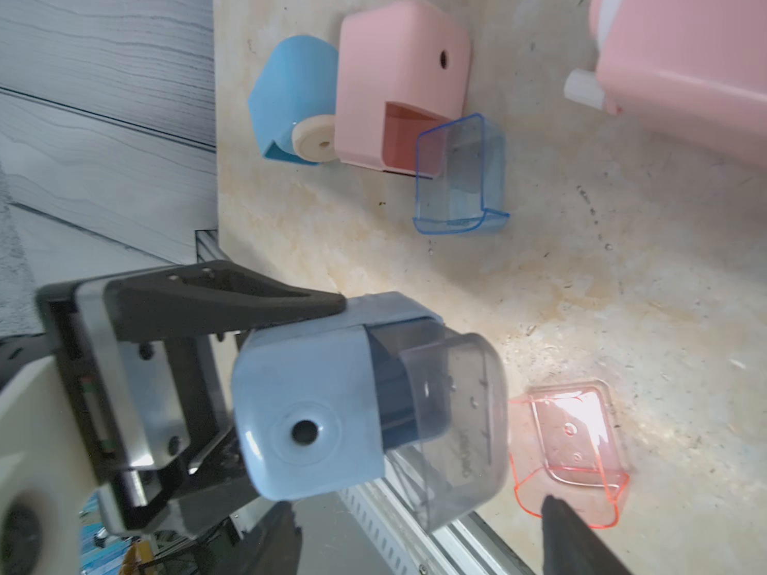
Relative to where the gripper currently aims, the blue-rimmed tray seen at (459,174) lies 2.2 cm to the right and 6.1 cm up.
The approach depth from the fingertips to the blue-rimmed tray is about 17.3 cm.
